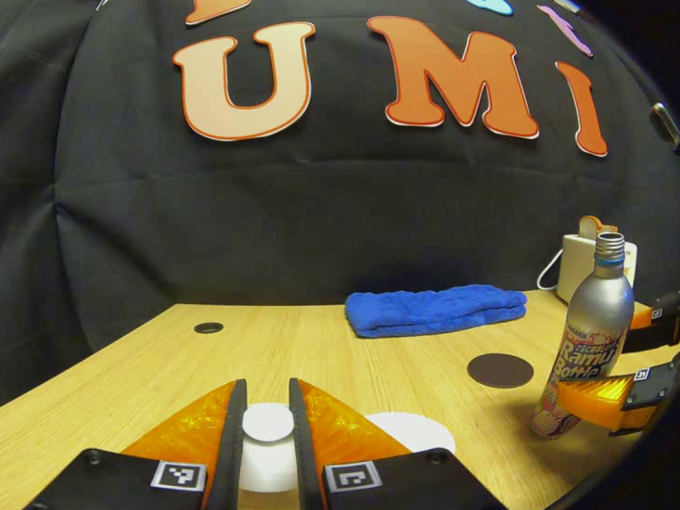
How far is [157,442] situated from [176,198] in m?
0.600

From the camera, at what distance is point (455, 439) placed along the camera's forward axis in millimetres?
216

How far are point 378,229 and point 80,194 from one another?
679 millimetres

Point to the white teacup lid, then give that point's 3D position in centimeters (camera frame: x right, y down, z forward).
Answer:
(268, 423), at (-2.4, 7.7, 9.9)

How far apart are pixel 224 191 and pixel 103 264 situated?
0.361 metres

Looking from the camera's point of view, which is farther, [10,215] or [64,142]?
[64,142]

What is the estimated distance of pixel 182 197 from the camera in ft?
1.817

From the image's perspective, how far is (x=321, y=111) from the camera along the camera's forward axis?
1.704 ft

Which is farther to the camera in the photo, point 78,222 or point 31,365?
point 78,222

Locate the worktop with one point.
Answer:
[150,374]

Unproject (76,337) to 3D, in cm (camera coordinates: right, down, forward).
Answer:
(-64.1, 24.3, 49.7)

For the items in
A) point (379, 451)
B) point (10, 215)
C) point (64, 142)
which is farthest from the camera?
point (64, 142)

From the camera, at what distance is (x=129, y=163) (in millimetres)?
502

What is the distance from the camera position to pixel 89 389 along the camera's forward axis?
0.236 metres

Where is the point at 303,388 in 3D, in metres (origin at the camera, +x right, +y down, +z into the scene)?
(-0.015, 0.075, 0.133)

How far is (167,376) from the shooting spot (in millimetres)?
316

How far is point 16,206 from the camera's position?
31.6cm

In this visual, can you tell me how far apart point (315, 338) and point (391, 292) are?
8.84 inches

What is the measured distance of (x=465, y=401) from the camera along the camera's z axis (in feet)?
0.928
